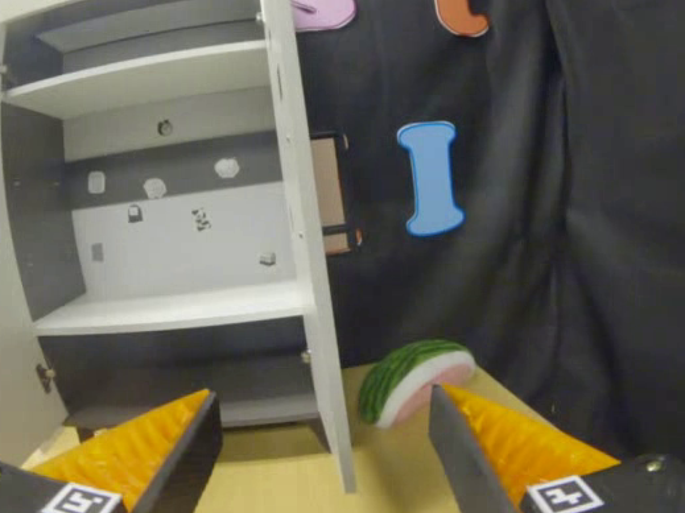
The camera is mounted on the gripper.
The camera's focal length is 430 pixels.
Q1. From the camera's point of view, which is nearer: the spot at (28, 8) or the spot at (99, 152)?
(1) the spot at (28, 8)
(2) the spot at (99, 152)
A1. 1

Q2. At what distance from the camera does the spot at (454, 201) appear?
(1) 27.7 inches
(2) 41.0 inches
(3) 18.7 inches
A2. 2

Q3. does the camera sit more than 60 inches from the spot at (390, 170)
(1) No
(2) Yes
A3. 1

